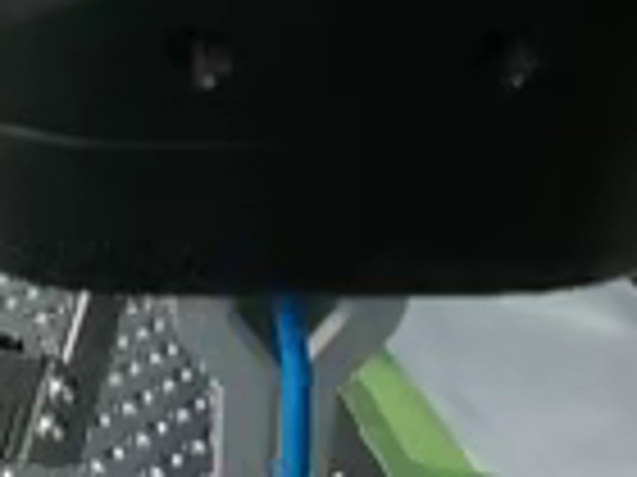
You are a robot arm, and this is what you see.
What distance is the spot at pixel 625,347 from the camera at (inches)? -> 29.0
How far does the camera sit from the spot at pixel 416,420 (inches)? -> 20.9
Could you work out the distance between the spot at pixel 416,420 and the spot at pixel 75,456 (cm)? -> 32.5
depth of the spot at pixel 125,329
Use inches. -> 20.5
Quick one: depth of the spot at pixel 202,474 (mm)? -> 439
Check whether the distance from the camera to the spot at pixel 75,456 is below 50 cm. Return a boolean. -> True
